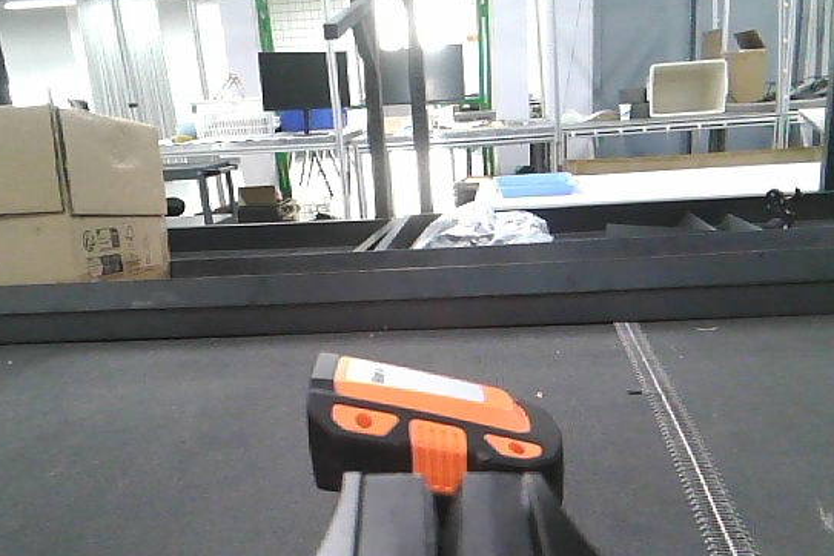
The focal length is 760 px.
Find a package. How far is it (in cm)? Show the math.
Position in the image: (59, 191)
Edges: (53, 107), (60, 282)
Size in pixels = sqrt((60 - 53)**2 + (282 - 107)**2) = 175 px
Actual size ~ 21.5 cm
Distance = focal length * actual size / size in pixels = 760 * 21.5 / 175 = 93.4 cm
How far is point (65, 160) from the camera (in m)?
0.94
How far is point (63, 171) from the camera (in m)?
0.94
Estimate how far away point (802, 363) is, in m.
0.72
